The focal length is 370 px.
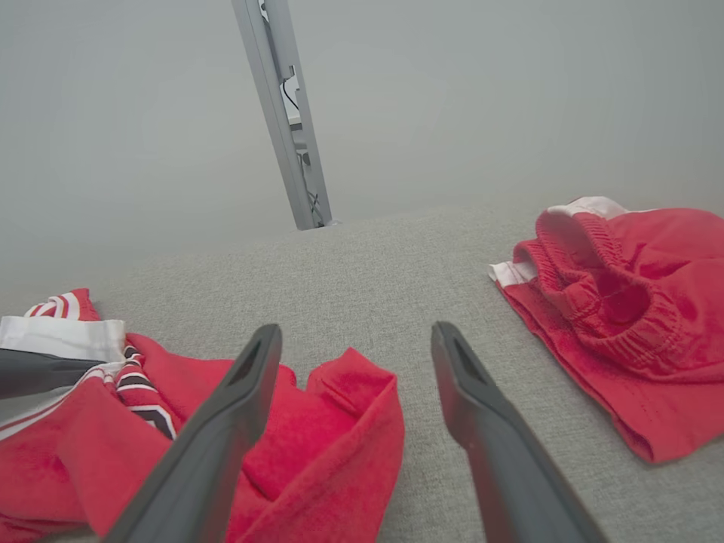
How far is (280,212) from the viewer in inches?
27.80

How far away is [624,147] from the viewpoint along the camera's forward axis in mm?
703

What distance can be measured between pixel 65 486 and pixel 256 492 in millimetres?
91

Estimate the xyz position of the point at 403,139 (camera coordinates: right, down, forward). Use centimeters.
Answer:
(7.0, -22.8, 66.6)

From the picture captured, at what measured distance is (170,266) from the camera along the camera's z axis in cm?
38.0

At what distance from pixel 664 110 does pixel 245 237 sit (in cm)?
78.9

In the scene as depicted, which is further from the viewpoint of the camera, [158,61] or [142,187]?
[142,187]

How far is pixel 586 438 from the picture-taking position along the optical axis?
6.35 inches

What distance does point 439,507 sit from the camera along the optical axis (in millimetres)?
145

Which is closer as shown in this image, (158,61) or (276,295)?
(276,295)

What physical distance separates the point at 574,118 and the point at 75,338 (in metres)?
0.77

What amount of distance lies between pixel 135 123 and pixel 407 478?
0.68 m

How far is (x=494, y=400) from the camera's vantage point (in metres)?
0.08

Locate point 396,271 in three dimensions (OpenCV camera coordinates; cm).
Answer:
(2.6, 0.0, 30.0)

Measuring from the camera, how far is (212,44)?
1.854 feet

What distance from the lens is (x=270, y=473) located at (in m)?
0.13

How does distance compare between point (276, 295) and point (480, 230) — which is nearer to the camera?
point (276, 295)

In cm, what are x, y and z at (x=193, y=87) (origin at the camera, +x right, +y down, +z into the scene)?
(-26.3, -28.5, 58.9)

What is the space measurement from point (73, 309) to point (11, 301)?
178 mm

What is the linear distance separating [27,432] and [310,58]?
0.60 metres

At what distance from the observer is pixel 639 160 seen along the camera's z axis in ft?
2.35

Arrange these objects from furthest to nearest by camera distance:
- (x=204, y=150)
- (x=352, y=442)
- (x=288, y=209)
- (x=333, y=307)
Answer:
(x=288, y=209)
(x=204, y=150)
(x=333, y=307)
(x=352, y=442)

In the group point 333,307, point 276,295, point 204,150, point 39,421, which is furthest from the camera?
point 204,150
